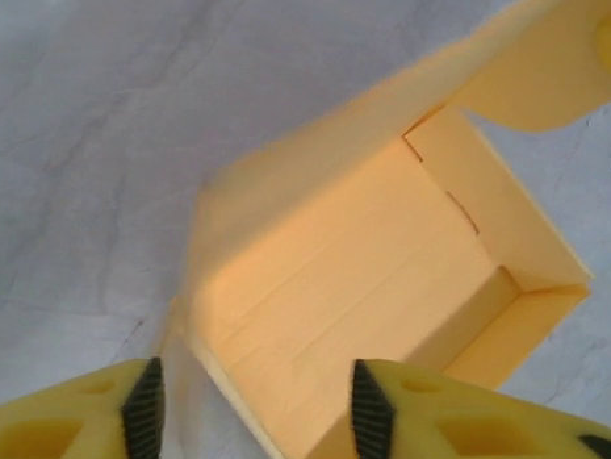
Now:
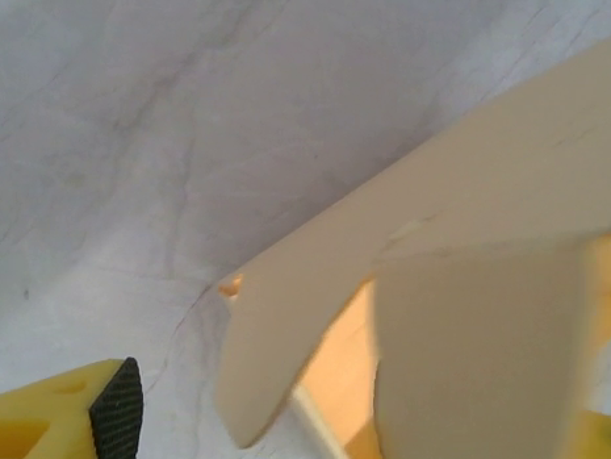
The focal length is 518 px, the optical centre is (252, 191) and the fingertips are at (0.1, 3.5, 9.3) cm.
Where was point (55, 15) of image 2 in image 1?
out of view
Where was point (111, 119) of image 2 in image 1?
[41, 160]
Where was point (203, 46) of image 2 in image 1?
[132, 87]
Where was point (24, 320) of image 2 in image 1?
out of view
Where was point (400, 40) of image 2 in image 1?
[327, 71]
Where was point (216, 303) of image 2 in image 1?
[149, 336]
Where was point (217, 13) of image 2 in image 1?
[145, 56]
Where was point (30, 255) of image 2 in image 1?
out of view
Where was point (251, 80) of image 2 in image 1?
[181, 116]
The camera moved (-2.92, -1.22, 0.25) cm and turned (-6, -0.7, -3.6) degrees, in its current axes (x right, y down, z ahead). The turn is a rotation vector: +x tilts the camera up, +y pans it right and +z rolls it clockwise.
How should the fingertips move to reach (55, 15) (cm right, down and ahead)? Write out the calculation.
Same point in image 1: out of view, so can't triangulate
Depth by eye ≈ 24.2 cm
Right of the camera = (x − centre x) × depth / focal length = (55 − 252) × 24.2 / 518 = -9.2 cm
Down from the camera = (y − centre y) × depth / focal length = (15 − 191) × 24.2 / 518 = -8.2 cm
From the fingertips = (right, down, depth) − fingertips = (-9.2, -8.2, 24.2) − (0.1, 3.5, 9.3) = (-9.3, -11.7, 14.9) cm
If I closed now, would that point be between the fingertips? no
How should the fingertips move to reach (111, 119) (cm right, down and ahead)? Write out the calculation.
Same point in image 1: (41, 160)
Lens distortion: small
Without the rotation = (41, 160) rotated by (6, 0.7, 3.6) degrees = (50, 92)
Parallax in x = 50 − 111 = -61 px
Pixels from centre = 50 − 252 = -202 px
Depth = (focal length × move right − pixels from centre × move ahead) / parallax = (518 × (-2.92) − (-202) × 0.25) / (-61) = (-1512.56 − (-50.5)) / (-61) = -1462.06 / (-61) = 24.0 cm
Right of the camera = (x − centre x) × depth / focal length = (111 − 252) × 24.0 / 518 = -6.5 cm
Down from the camera = (y − centre y) × depth / focal length = (119 − 191) × 24.0 / 518 = -3.3 cm
From the fingertips = (right, down, depth) − fingertips = (-6.5, -3.3, 24.0) − (0.1, 3.5, 9.3) = (-6.6, -6.8, 14.7) cm
If I closed now, would that point be between the fingertips? no
